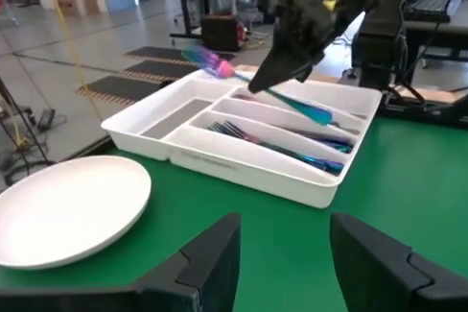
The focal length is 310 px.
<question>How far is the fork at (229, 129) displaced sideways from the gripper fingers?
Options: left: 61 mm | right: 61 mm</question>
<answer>left: 61 mm</answer>
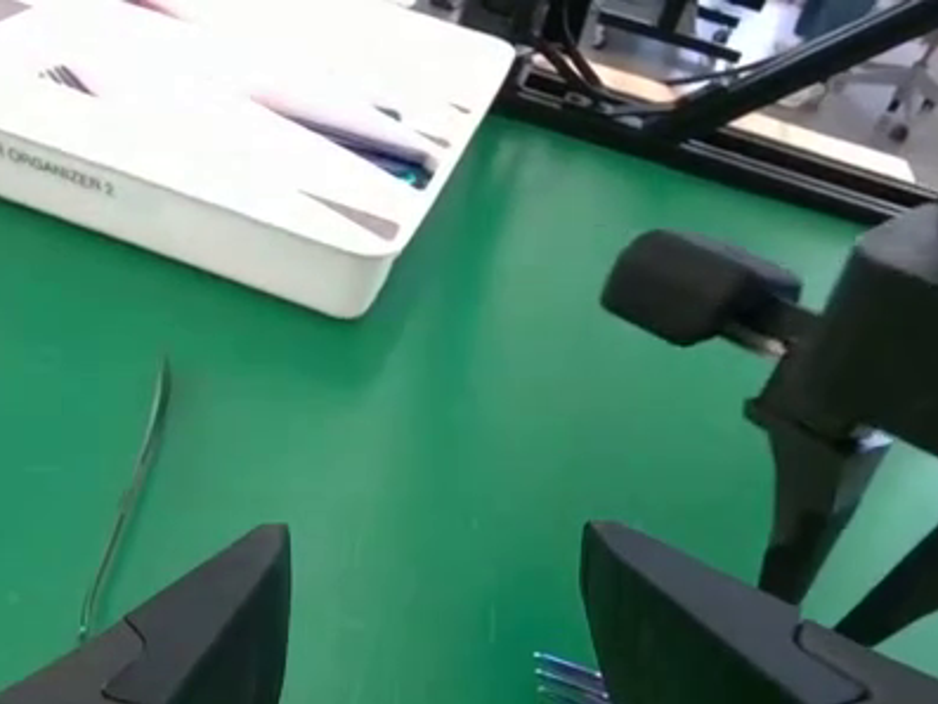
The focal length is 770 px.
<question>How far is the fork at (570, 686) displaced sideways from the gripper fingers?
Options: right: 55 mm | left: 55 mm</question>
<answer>right: 55 mm</answer>
